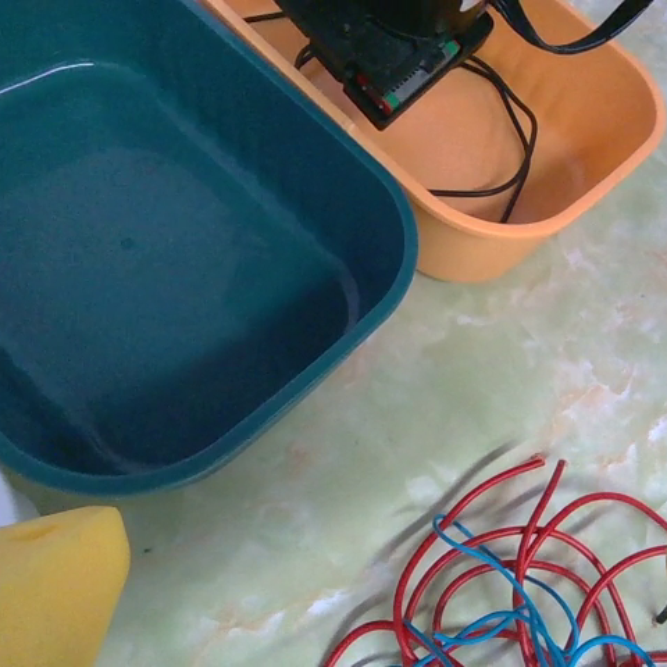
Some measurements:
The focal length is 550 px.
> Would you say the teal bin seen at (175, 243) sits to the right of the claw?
No.
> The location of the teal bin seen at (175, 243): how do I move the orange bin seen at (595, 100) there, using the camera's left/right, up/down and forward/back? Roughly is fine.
22 cm left, 9 cm down and 5 cm back.
